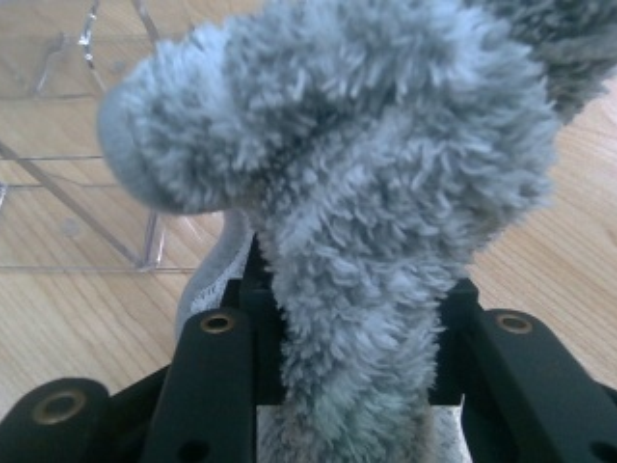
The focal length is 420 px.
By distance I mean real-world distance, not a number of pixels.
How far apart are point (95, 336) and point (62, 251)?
0.043 m

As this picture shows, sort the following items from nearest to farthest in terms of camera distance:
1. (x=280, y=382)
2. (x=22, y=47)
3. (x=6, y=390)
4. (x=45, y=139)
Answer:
(x=280, y=382) → (x=6, y=390) → (x=45, y=139) → (x=22, y=47)

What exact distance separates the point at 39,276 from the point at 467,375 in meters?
0.174

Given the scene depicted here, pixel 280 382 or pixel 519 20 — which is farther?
pixel 280 382

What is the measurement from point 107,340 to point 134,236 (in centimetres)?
4.5

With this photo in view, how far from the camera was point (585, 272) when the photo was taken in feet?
0.546

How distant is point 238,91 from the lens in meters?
0.061

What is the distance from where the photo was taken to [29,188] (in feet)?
0.641

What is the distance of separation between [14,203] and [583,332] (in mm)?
247

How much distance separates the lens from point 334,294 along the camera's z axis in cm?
6.8

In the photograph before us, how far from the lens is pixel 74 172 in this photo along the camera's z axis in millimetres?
198

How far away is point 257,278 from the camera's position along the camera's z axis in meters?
0.078

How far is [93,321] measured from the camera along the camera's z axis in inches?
6.52

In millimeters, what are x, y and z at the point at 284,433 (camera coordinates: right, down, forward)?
(-5, 38, 79)

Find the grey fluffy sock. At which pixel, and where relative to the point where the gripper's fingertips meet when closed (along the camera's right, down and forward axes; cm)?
[348, 193], offset (-0.1, -1.2, -4.9)

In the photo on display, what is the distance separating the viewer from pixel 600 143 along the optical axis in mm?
193

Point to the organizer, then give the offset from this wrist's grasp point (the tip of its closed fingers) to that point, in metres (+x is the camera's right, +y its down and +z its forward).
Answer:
(18,153), offset (-0.152, -0.045, 0.092)

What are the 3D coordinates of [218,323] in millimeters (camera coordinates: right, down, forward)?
(-16, 16, 74)

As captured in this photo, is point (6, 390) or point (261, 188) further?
point (6, 390)
